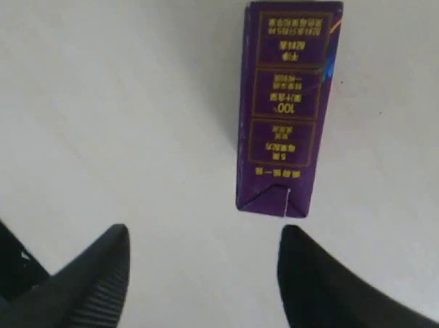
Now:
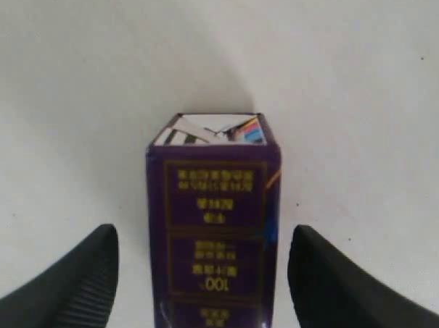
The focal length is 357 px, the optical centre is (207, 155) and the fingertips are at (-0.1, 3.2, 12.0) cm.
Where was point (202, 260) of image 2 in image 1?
[277, 89]
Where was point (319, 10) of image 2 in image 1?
out of view
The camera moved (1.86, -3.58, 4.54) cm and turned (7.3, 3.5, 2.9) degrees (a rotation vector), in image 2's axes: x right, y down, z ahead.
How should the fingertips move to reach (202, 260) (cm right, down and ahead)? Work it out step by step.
Same point in image 1: (277, 89)
Lens distortion: small
With the camera's turn undone = (277, 89) rotated by (-7.3, -3.5, -2.9) degrees = (251, 133)
Parallax in y = 133 - 260 = -127 px
Pixels from centre = 133 - 155 = -22 px
Depth = (focal length * move down - pixels from centre * move ahead) / parallax = (357 * (-3.58) - (-22) * 4.54) / (-127) = (-1278.06 - (-99.88)) / (-127) = -1178.18 / (-127) = 9.3 cm
Right of the camera = (x - centre x) * depth / focal length = (202 - 207) * 9.3 / 357 = -0.1 cm
Down from the camera = (y - centre y) * depth / focal length = (260 - 155) * 9.3 / 357 = 2.7 cm
From the fingertips = (right, down, depth) - fingertips = (-0.1, 2.7, 9.3) - (-0.1, 3.2, 12.0) = (0.0, -0.5, -2.7) cm
Between the fingers? maybe
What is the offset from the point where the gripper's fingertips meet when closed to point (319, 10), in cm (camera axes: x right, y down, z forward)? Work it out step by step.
Same point in image 1: out of view, so can't triangulate
Estimated depth ≈ 12.4 cm
Right of the camera = (x - centre x) * depth / focal length = (319 - 207) * 12.4 / 357 = 3.9 cm
Down from the camera = (y - centre y) * depth / focal length = (10 - 155) * 12.4 / 357 = -5.0 cm
From the fingertips = (right, down, depth) - fingertips = (3.9, -5.0, 12.4) - (-0.1, 3.2, 12.0) = (4.0, -8.2, 0.4) cm
Between the fingers? no
